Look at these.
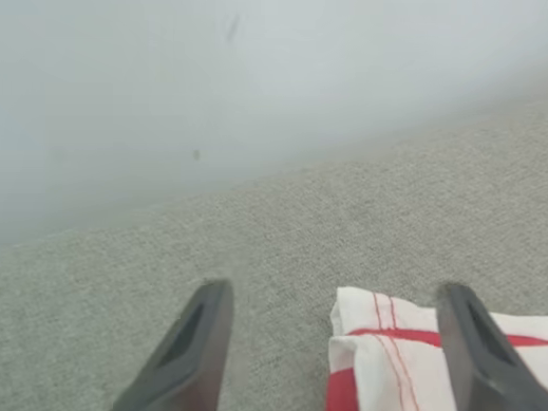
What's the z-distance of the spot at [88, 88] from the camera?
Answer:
about 0.326m
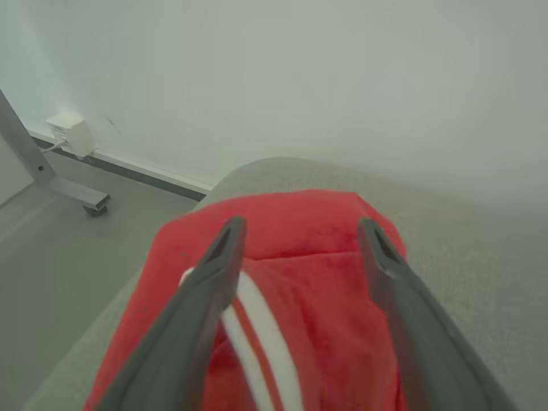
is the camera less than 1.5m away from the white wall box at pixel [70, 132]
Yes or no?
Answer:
yes
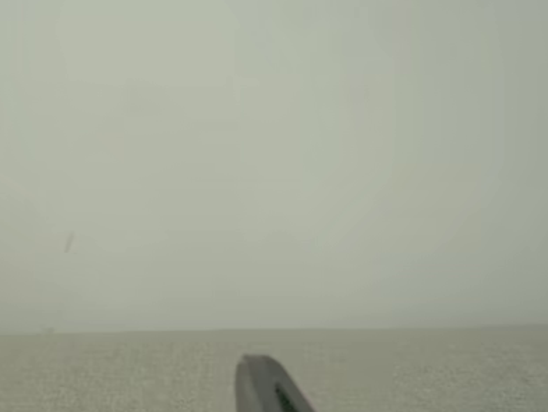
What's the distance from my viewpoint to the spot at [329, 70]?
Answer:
about 0.552m
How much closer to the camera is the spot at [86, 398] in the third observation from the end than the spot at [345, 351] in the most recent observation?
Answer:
0.272m
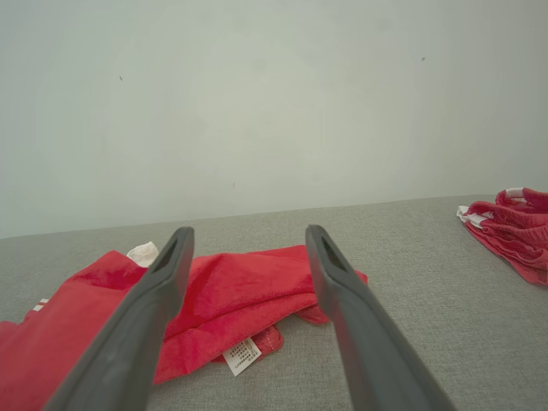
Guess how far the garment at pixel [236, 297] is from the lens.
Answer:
about 0.211m
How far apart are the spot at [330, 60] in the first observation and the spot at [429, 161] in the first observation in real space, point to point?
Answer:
about 0.168m
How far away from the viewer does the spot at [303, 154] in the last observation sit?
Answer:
about 0.596m
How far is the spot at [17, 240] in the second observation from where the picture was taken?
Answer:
about 0.682m
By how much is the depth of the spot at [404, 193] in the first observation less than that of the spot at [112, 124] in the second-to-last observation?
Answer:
0.302m
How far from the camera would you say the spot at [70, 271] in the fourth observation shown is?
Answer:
about 0.344m
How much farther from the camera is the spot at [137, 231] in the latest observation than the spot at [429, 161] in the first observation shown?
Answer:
0.179m
